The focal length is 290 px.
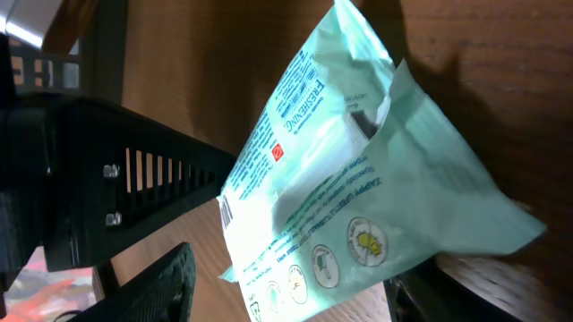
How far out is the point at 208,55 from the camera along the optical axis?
18.6 centimetres

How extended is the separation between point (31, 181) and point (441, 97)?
0.431 ft

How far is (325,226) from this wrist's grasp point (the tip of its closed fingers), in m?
0.02

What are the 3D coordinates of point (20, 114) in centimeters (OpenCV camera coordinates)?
(-7.9, -1.3, 8.6)

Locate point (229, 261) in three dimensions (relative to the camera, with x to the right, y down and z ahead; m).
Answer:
(-0.033, 0.062, 0.176)

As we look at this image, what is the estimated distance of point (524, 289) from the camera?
0.228 ft

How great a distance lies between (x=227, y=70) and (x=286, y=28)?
51 mm

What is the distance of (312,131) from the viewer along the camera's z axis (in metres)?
0.09

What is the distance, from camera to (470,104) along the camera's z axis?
0.251 feet

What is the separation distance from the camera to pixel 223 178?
0.496 feet

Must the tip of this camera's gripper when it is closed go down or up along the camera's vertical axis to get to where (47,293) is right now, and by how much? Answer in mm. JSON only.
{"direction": "down", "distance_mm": 331}

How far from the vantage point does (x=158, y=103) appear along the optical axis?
258 millimetres

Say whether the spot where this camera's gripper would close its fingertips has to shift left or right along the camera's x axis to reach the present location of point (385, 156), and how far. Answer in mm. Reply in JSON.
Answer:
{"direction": "right", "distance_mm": 26}

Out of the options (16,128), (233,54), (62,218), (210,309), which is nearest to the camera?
(16,128)

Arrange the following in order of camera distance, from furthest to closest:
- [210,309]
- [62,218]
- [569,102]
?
[210,309], [62,218], [569,102]

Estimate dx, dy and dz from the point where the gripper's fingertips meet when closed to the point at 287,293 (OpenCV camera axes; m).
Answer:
(0.002, 0.012, 0.006)

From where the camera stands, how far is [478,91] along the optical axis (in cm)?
7.5

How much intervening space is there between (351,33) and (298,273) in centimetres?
7.7

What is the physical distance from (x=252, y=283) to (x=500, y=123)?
0.10 metres

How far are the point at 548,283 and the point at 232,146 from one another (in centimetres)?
14.1

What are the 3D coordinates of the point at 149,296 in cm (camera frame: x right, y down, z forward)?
(-3.1, 3.2, 6.7)

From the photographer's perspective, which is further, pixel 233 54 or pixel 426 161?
pixel 233 54

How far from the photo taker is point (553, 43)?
6.4 cm

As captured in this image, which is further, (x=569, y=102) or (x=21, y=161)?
(x=21, y=161)

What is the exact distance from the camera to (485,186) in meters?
0.07
